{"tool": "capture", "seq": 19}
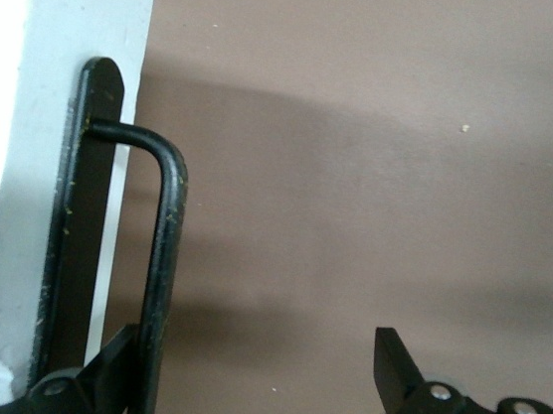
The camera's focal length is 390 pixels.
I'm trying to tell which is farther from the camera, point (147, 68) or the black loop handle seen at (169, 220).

point (147, 68)

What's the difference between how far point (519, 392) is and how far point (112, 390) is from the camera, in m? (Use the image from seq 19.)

0.157

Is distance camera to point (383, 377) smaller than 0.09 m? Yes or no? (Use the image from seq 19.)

No.

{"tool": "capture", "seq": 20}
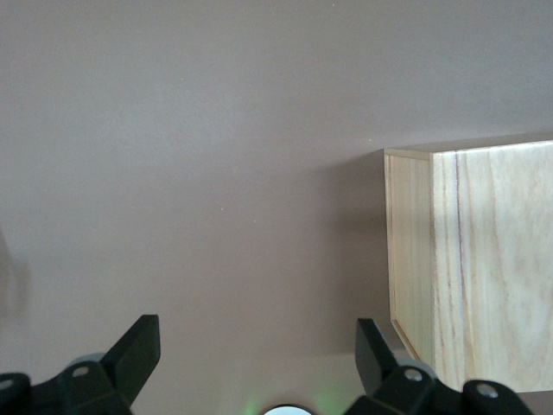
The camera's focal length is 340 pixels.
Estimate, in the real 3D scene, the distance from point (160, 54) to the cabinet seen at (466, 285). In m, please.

0.607

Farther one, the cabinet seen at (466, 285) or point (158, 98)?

point (158, 98)

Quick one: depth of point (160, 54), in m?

0.588

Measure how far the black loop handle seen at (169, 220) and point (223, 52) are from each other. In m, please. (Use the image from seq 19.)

0.189

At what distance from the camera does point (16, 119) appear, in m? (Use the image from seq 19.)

0.110

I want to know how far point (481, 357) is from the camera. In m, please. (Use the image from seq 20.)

0.450

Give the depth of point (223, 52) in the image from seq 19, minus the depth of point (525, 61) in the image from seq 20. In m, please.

-0.293

